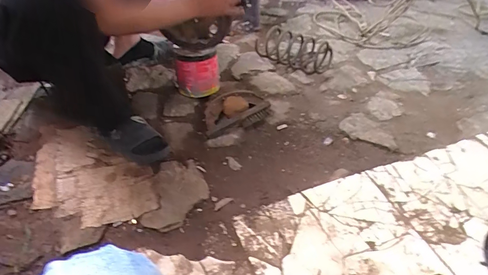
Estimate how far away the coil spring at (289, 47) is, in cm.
139.2
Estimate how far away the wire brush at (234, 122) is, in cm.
112.0
